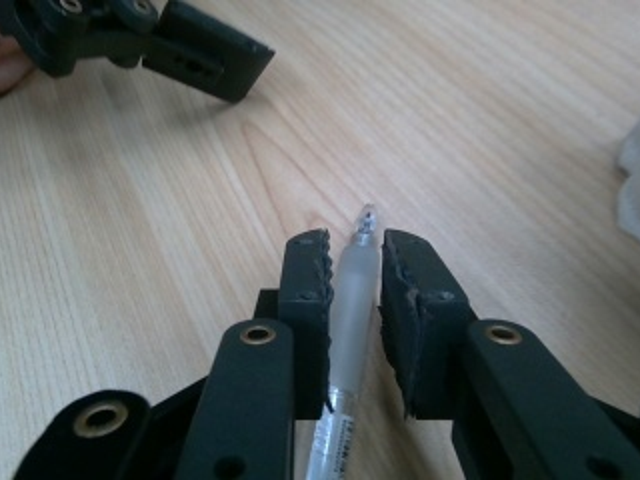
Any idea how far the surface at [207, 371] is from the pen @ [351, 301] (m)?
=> 0.047 m
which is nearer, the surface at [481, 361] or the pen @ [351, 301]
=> The surface at [481, 361]
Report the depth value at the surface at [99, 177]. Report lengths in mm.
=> 159 mm
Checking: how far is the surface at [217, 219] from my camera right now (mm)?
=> 143 mm
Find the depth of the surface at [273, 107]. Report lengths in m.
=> 0.165 m
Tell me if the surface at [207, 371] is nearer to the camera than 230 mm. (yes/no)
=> Yes
